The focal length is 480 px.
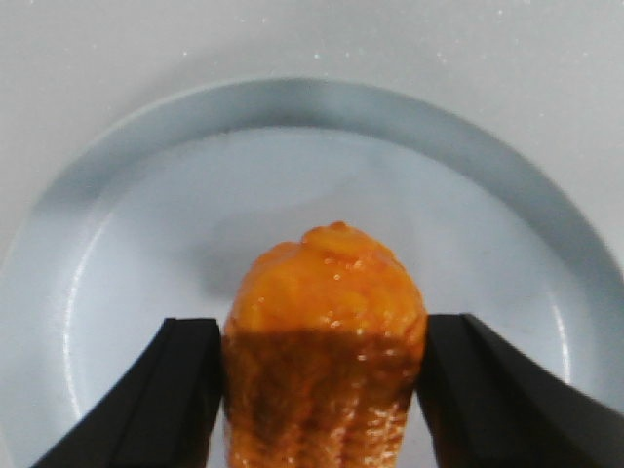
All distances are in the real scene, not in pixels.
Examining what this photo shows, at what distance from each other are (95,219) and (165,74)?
0.049 meters

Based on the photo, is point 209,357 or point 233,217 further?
point 233,217

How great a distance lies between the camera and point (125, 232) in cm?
14.7

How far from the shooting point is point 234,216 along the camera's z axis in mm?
143

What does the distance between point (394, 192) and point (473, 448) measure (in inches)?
2.94

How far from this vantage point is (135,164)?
141mm

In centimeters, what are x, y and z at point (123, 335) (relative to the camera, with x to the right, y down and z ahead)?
(-5.9, 3.6, 15.4)

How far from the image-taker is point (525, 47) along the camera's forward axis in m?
0.125

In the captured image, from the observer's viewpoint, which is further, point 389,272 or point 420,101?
point 420,101

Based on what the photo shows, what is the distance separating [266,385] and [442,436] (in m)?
0.035

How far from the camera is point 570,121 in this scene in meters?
0.127

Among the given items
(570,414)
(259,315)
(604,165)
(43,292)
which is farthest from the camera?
(43,292)

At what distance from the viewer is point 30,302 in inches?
5.86

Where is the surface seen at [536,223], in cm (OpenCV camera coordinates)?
(6.2, 0.0, 13.2)

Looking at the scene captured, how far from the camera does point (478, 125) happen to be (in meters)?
0.130

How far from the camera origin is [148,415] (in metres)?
0.079

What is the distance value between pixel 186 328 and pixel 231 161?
0.053 meters

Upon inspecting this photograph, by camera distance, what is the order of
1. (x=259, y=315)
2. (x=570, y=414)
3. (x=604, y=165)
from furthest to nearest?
(x=604, y=165), (x=259, y=315), (x=570, y=414)

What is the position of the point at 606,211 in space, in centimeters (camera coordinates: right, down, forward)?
(8.0, -0.3, 13.1)

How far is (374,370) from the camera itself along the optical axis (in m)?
0.097

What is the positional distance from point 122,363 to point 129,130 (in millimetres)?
75

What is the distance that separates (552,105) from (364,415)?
0.302ft

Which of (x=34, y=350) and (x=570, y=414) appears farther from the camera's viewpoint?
(x=34, y=350)
